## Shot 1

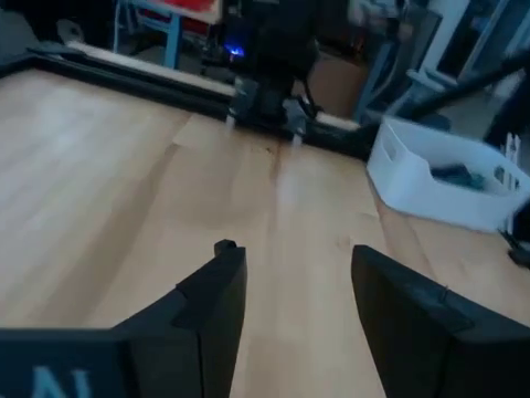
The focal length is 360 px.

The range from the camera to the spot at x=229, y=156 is 478 mm.
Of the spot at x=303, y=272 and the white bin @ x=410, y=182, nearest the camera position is the spot at x=303, y=272.
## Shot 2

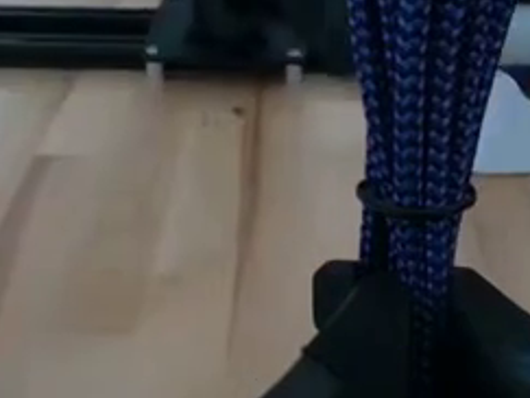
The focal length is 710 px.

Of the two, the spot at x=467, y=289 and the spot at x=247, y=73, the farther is the spot at x=247, y=73.
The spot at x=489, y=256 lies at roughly 393 mm from the camera.
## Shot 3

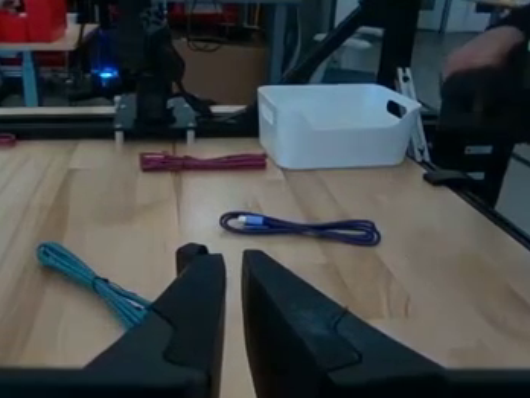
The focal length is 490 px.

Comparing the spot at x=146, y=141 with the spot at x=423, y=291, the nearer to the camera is the spot at x=423, y=291.
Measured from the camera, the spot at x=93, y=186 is 575 mm away.
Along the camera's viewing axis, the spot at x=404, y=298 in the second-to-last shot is 92 mm out.
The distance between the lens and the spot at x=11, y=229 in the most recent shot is 466 mm.
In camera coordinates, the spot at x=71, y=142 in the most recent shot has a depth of 711 mm.
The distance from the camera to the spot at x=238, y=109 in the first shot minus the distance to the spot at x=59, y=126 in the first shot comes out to 131 mm.
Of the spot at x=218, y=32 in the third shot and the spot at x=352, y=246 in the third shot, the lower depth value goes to the spot at x=352, y=246 in the third shot.
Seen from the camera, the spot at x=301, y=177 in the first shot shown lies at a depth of 483 mm.
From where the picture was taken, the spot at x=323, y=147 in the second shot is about 485 mm away.
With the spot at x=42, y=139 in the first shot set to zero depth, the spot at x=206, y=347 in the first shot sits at -334 mm.
